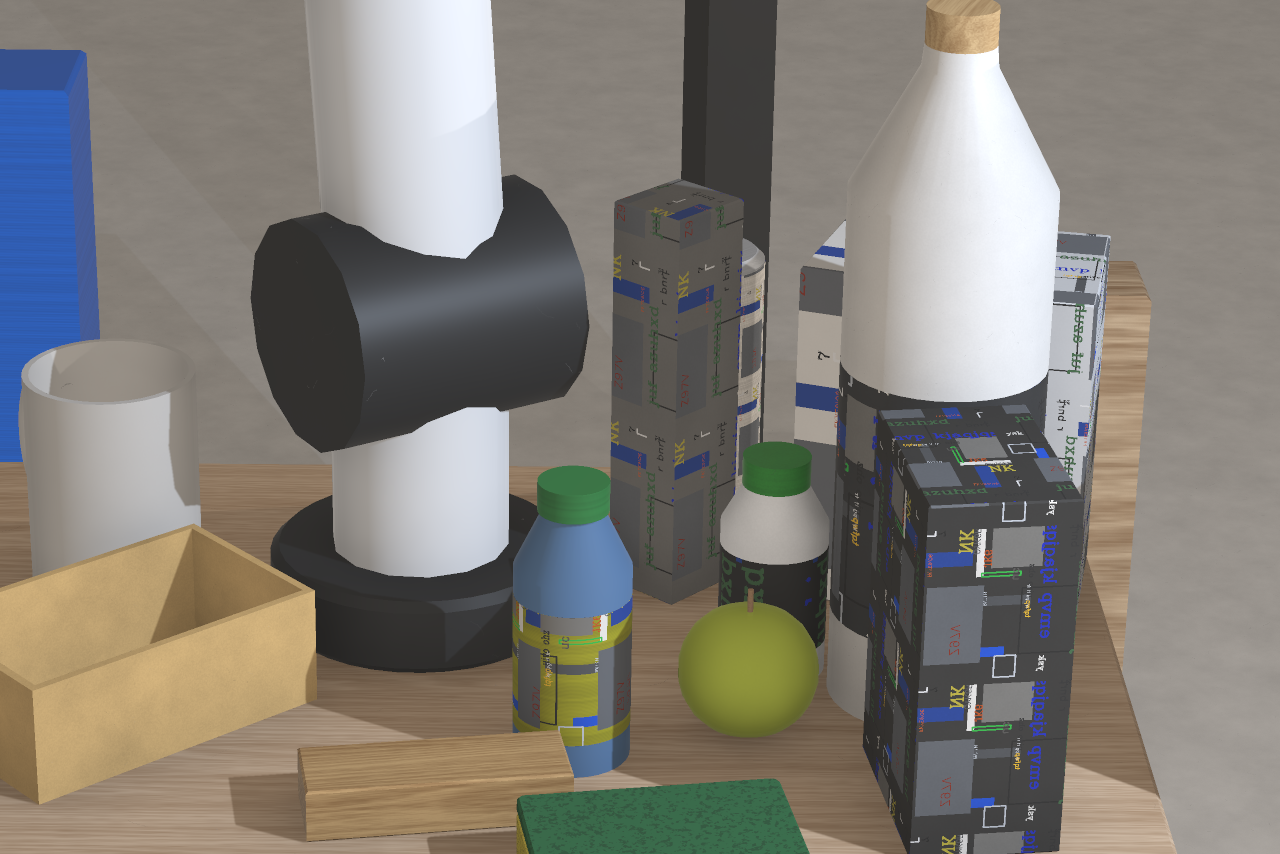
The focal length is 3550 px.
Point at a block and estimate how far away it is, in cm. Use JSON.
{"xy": [426, 783], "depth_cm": 143.0}
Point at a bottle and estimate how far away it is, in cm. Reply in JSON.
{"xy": [777, 538], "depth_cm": 153.3}
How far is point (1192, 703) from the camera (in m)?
3.269
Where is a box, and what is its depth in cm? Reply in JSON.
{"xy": [971, 629], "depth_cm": 138.7}
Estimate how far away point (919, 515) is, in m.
1.380
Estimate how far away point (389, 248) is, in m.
1.517
